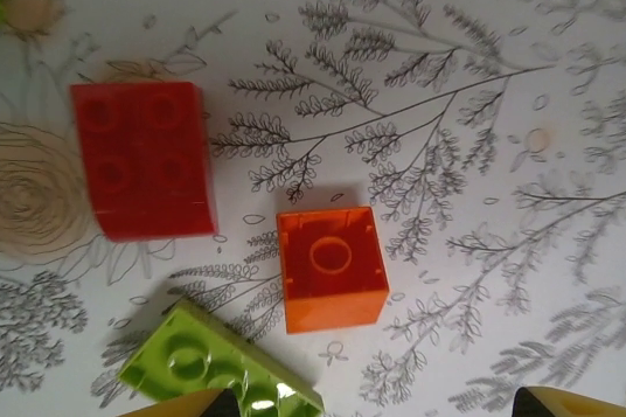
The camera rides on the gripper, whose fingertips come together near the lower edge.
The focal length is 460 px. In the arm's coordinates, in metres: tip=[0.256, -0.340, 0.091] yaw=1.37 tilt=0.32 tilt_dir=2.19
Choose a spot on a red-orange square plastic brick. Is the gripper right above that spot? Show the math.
Red-orange square plastic brick: at (335, 287)
Going straight down, the gripper lands at: (338, 317)
Error right in the image ≈ -0.001 m
Error up in the image ≈ 0.011 m
Image right, in the arm's axes = (cos(yaw), sin(yaw)) = (cos(1.37), sin(1.37)) = (0.199, 0.980)
Image up, in the arm's axes = (-sin(yaw), cos(yaw)) = (-0.980, 0.199)
Move = error right × image right + error up × image up = -0.001 × (0.199, 0.980) + 0.011 × (-0.980, 0.199) = (-0.011, 0.001) m
Goal = tip + move = (0.256, -0.340) + (-0.011, 0.001) = (0.245, -0.339) m
Length of the move = √((-0.011)² + 0.001²) = 0.011 m
Lined up (within 0.02 m)? 0.011 < 0.02, so yes
